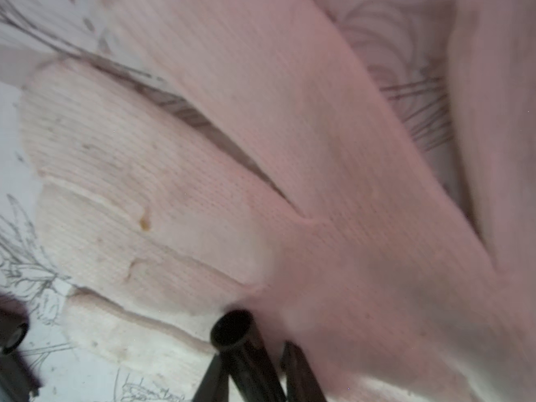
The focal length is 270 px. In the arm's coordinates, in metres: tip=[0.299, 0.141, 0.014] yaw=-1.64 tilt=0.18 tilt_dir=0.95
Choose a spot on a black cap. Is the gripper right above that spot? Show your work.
Black cap: pixel (249, 377)
Spot straight below the gripper: (252, 365)
Error right in the picture ≈ 0.000 m
Error up in the picture ≈ 0.008 m, after correcting for the viewing angle (in raw pixels, the point is below the landing spot)
Picture right, in the arm's axes = (cos(yaw), sin(yaw)) = (cos(-1.64), sin(-1.64)) = (-0.069, -0.998)
Picture up, in the arm's axes = (-sin(yaw), cos(yaw)) = (0.998, -0.069)
Move = error right · picture right + error up · picture up = 0.000 · (-0.069, -0.998) + 0.008 · (0.998, -0.069) = (0.008, -0.001) m
New position = tip + move = (0.299, 0.141) + (0.008, -0.001) = (0.307, 0.140) m
Distance to move = √(0.008² + (-0.001)²) = 0.008 m
Lined up (within 0.02 m)? 0.008 < 0.02, so yes
